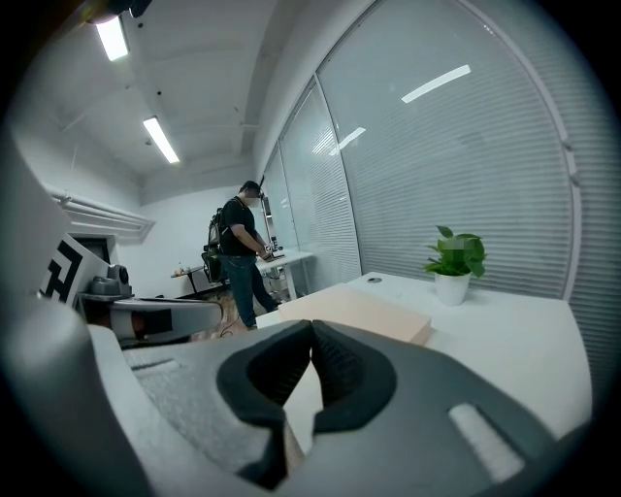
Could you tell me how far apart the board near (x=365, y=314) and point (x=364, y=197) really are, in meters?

0.736 m

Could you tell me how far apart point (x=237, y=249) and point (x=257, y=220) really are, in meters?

2.548 m

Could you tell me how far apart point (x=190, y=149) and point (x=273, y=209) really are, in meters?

2.634 m

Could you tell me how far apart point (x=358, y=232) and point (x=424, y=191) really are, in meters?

0.492 m

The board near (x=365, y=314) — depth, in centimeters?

31.2 cm

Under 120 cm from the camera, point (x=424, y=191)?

yes

